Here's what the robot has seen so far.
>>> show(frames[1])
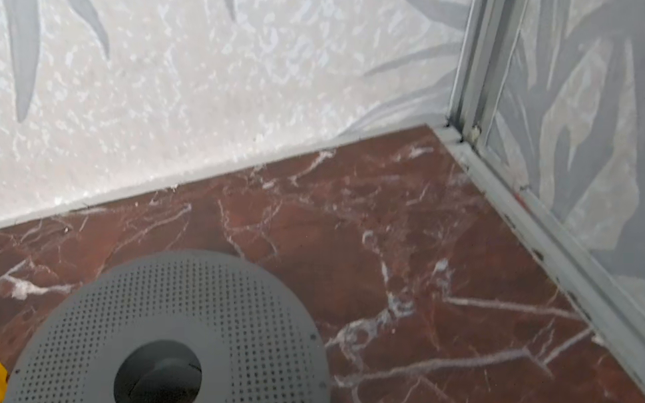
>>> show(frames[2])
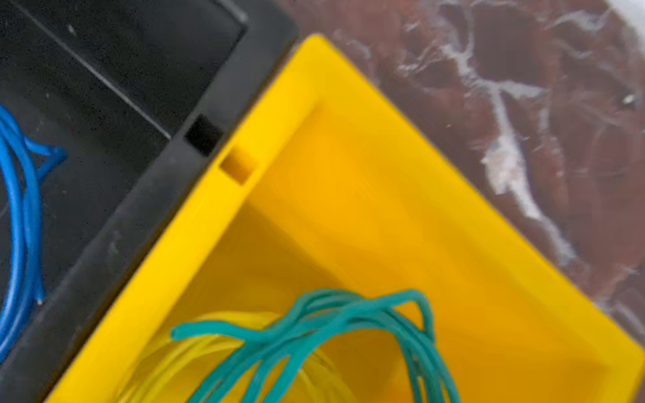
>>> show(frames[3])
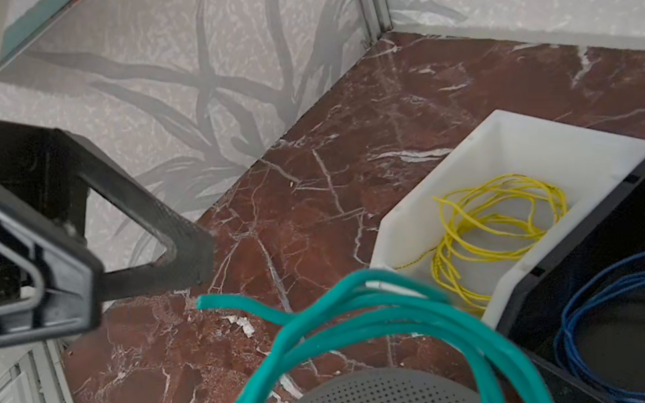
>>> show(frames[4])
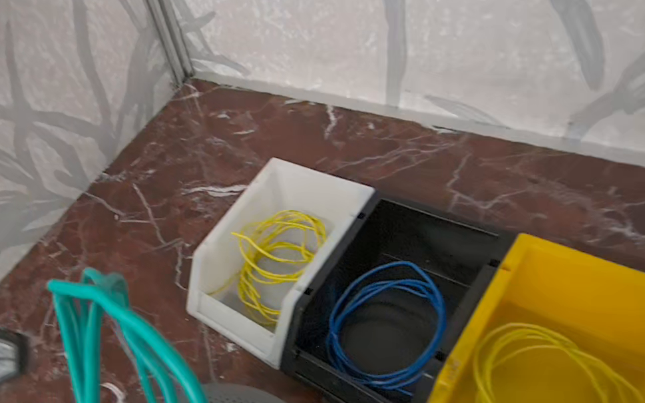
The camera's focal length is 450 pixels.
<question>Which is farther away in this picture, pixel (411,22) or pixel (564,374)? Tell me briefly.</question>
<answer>Farther: pixel (411,22)</answer>
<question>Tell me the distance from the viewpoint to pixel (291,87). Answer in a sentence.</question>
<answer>Its depth is about 30.1 inches.</answer>
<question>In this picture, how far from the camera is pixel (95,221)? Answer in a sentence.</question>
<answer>Pixel (95,221) sits about 24.0 inches away.</answer>
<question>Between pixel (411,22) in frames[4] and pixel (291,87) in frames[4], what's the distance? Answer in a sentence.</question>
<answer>I get 8.3 inches.</answer>
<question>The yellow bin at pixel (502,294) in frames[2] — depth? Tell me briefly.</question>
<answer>About 5.4 inches from the camera.</answer>
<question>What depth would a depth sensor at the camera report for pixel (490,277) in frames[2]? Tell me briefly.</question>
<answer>Somewhere near 5.3 inches.</answer>
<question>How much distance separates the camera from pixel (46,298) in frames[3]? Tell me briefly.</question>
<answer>3.4 inches from the camera.</answer>
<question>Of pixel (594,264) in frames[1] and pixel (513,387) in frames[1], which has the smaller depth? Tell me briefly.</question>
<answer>Pixel (513,387) in frames[1].</answer>
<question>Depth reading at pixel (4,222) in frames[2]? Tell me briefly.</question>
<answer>5.3 inches, roughly.</answer>
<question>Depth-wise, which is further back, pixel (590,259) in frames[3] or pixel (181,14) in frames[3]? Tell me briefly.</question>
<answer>Looks like pixel (181,14) in frames[3].</answer>
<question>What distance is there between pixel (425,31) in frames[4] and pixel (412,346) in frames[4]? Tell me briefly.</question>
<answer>Close to 14.0 inches.</answer>
